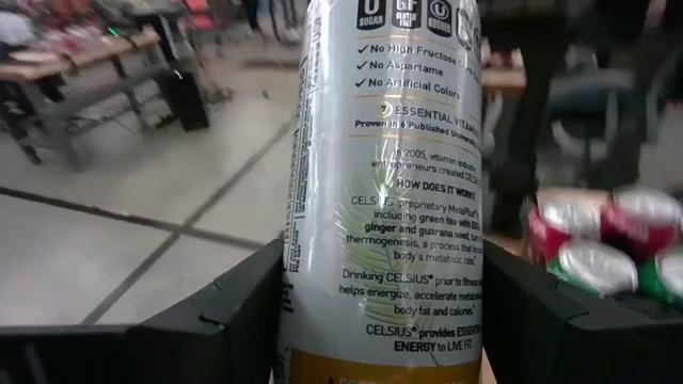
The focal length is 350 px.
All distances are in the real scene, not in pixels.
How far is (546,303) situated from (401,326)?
2.8 cm

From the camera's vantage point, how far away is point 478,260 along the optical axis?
0.083 meters

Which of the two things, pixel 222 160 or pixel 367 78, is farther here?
pixel 222 160

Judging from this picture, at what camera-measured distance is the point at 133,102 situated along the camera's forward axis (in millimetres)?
3510

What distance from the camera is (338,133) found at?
8.1 centimetres

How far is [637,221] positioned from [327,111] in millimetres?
382

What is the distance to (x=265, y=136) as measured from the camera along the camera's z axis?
3.218 m

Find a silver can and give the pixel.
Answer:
(390, 181)

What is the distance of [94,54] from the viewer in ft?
9.114

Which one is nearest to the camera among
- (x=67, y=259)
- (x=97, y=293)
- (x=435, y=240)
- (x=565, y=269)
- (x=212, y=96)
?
(x=435, y=240)

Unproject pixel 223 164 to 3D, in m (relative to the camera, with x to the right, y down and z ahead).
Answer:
(-0.992, -0.251, 2.853)

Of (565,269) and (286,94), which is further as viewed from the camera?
(286,94)

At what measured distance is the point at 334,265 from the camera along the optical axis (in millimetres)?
75

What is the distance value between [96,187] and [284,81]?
251.5 centimetres

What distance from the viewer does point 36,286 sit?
6.266ft

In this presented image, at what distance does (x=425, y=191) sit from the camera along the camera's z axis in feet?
0.252

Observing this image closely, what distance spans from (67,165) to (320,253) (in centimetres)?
385.1

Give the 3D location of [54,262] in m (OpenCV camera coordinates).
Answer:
(-1.736, 0.408, 2.055)
